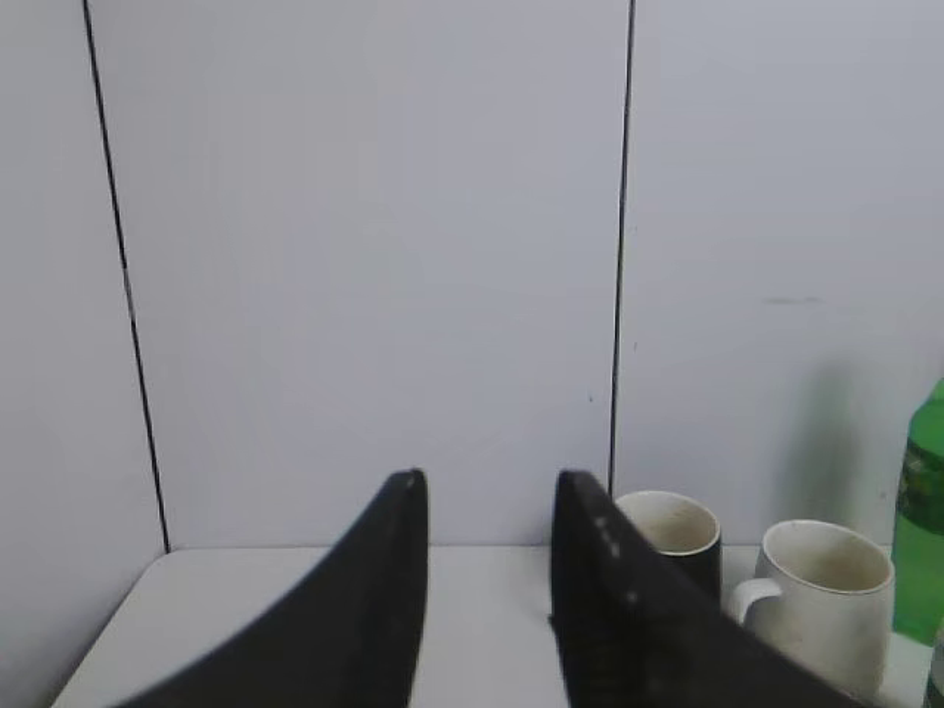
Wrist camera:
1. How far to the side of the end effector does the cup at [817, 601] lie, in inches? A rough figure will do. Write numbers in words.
nine inches right
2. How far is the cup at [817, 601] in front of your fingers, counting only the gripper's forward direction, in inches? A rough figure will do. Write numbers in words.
eleven inches
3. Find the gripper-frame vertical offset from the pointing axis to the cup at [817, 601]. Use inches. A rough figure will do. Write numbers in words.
ten inches down
